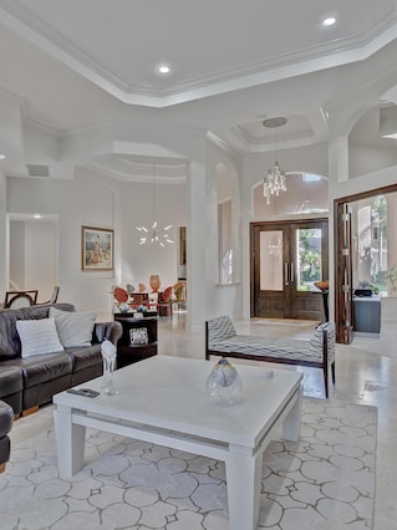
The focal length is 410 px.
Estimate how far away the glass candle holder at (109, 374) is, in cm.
271.3
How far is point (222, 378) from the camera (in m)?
2.47
